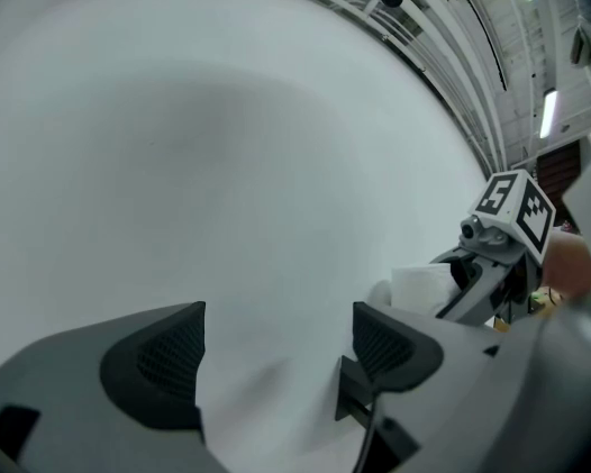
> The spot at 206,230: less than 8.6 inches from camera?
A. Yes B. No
A
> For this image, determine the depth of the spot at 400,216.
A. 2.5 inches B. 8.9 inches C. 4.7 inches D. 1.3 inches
B
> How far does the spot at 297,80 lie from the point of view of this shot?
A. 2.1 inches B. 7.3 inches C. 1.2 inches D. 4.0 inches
B
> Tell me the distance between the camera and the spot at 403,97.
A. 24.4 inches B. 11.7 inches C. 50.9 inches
B
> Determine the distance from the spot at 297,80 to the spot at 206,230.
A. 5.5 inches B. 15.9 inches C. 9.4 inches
C
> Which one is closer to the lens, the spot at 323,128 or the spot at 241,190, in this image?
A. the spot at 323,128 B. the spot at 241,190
B
